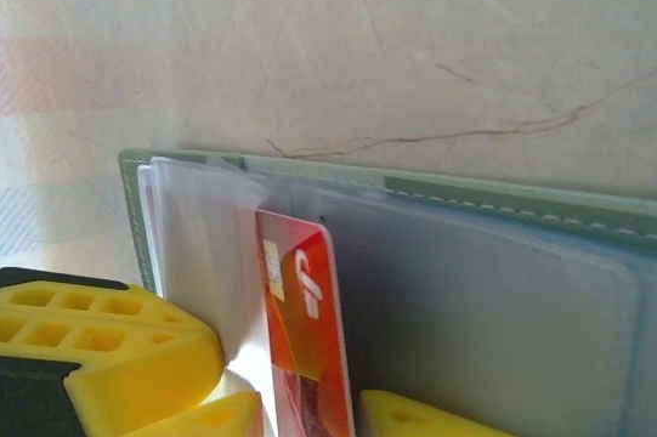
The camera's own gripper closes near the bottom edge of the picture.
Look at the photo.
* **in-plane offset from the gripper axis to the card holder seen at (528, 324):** Right 33 mm; up 29 mm.
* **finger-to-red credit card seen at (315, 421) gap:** 2 mm.
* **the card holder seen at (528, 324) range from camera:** 71 mm.
